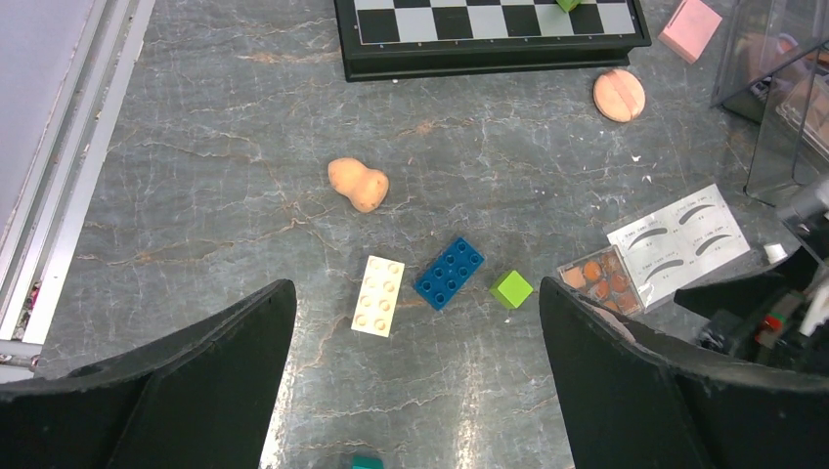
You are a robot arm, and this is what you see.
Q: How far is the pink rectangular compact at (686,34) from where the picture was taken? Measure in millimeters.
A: 481 millimeters
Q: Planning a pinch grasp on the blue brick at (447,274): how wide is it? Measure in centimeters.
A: 3.1 centimeters
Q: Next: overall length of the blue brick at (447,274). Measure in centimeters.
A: 6.4 centimeters
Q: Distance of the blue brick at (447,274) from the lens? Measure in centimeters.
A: 37.9 centimeters
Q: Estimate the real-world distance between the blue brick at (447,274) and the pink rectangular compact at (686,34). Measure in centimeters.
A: 40.1 centimeters
